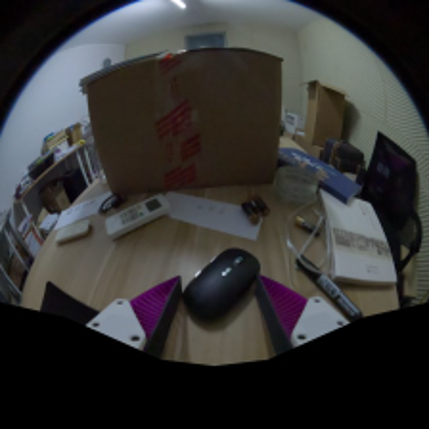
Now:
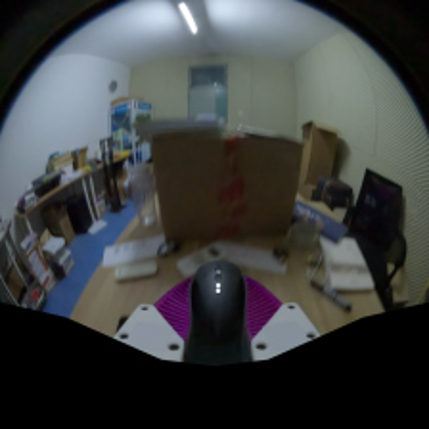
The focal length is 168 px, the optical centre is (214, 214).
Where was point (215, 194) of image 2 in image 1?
[154, 127]
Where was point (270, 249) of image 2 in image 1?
[239, 204]
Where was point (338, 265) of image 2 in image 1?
[347, 236]
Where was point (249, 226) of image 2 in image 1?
[211, 170]
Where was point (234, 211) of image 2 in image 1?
[184, 148]
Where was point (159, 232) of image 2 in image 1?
[112, 188]
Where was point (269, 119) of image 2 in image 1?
hidden
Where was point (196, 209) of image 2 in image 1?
[134, 151]
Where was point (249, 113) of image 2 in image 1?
hidden
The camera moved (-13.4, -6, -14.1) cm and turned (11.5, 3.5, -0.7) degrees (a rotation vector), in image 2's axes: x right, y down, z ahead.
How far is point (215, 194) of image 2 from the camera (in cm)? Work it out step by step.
Match in image 1: (154, 127)
Lens distortion: too large to triangulate
Estimated depth ~ 43.7 cm
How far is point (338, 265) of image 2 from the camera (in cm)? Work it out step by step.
Match in image 1: (347, 236)
Lens distortion: too large to triangulate
Estimated depth ~ 35.7 cm
